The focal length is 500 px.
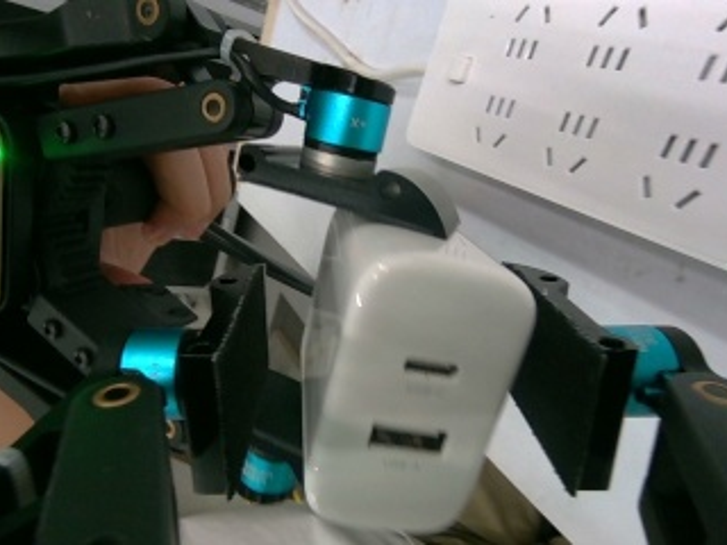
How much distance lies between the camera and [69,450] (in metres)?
0.064

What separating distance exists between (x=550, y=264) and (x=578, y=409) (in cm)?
15.3

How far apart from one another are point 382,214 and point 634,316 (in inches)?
6.69

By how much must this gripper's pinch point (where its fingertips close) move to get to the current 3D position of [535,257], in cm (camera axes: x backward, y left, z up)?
(-12.8, -8.0, 1.3)

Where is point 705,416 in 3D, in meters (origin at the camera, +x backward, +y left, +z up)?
(-0.076, -0.050, -0.021)

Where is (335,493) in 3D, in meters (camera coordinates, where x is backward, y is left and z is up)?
(-0.063, 0.004, -0.028)

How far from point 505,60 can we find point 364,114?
0.184 metres

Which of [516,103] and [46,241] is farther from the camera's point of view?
[516,103]

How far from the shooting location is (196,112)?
0.074 m

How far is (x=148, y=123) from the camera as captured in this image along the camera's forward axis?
0.250 ft

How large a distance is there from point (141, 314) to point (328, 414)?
0.059 metres

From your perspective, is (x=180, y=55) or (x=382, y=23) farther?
(x=382, y=23)

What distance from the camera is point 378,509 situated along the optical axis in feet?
0.208

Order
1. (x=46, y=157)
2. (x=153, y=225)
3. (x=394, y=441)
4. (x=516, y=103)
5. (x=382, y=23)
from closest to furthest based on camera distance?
(x=394, y=441), (x=46, y=157), (x=153, y=225), (x=516, y=103), (x=382, y=23)

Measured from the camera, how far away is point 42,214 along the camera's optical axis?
0.295ft

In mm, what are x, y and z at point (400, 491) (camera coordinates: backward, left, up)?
(-63, -5, -28)

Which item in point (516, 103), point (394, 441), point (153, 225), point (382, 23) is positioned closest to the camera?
point (394, 441)

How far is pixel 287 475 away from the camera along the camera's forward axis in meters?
0.112

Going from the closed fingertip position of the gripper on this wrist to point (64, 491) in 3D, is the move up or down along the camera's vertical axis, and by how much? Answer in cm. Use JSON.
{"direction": "down", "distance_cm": 2.0}

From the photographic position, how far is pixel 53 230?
0.305 ft

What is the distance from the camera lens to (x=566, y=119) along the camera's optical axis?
0.200m

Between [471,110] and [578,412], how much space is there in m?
0.182

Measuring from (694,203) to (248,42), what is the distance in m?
0.150

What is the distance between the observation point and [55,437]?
7.3 cm

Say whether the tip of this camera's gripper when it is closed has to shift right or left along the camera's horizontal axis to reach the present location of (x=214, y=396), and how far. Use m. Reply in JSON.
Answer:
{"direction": "left", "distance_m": 0.028}

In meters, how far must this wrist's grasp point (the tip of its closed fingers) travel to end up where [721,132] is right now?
0.127

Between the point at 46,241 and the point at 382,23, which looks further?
the point at 382,23
